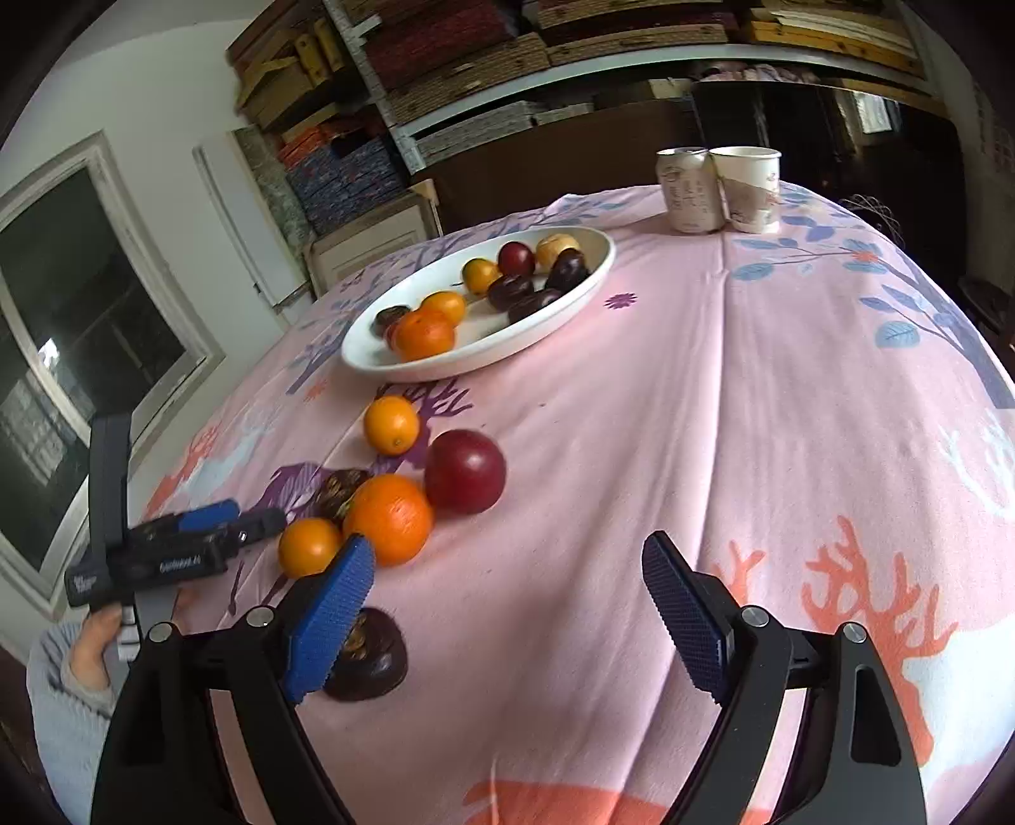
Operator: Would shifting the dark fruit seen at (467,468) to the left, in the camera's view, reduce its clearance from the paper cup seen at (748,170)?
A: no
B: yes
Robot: A
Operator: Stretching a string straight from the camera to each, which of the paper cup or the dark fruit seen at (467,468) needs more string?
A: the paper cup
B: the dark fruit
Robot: A
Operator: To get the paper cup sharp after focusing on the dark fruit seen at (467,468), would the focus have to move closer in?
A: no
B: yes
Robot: A
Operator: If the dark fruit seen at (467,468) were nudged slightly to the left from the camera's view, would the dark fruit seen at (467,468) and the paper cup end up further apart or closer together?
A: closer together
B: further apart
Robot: B
